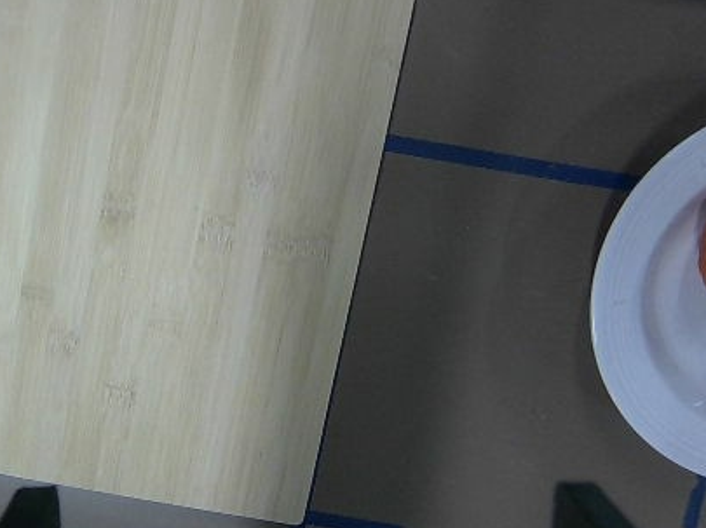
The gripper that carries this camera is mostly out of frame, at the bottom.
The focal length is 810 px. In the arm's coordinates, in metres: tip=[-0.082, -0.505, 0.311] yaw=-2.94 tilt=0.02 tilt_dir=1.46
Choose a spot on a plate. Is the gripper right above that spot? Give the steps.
Plate: at (694, 370)
Spot straight below the gripper: (265, 245)
Error right in the image ≈ 0.251 m
Error up in the image ≈ -0.081 m
Image right, in the arm's axes = (cos(yaw), sin(yaw)) = (cos(-2.94), sin(-2.94)) = (-0.980, -0.200)
Image up, in the arm's axes = (-sin(yaw), cos(yaw)) = (0.200, -0.980)
Move = error right × image right + error up × image up = 0.251 × (-0.980, -0.200) + (-0.081) × (0.200, -0.980) = (-0.262, 0.029) m
New position = tip + move = (-0.082, -0.505) + (-0.262, 0.029) = (-0.344, -0.476) m
Distance to move = √((-0.262)² + 0.029²) = 0.264 m
Lined up (within 0.02 m)? 0.264 ≥ 0.02, so no
